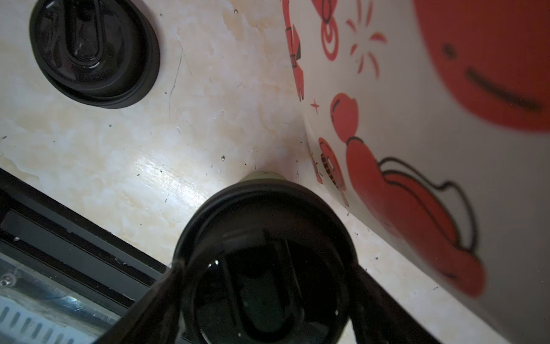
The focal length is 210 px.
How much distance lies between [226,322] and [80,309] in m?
0.217

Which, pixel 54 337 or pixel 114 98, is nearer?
pixel 114 98

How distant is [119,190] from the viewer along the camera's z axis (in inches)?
7.48

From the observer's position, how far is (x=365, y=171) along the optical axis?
0.291 ft

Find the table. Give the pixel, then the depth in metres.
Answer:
(137,143), 0.184 metres

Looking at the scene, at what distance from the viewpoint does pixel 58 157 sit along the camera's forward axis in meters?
0.178

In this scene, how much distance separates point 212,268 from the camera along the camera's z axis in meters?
0.082

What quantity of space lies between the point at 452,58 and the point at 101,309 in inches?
11.92

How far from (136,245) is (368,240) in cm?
23.9

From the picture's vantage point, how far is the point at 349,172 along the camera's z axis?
4.23 inches

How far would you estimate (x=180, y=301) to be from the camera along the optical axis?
3.55 inches

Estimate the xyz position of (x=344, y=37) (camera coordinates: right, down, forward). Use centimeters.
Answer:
(2.4, -4.4, 7.0)

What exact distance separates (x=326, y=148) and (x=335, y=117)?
0.107 feet

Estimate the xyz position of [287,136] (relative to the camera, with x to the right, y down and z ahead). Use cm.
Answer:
(1.1, -3.3, 20.1)

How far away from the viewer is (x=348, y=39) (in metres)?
0.068

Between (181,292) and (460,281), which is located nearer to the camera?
(460,281)

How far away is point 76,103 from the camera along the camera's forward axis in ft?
0.563

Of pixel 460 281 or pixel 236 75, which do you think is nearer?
pixel 460 281
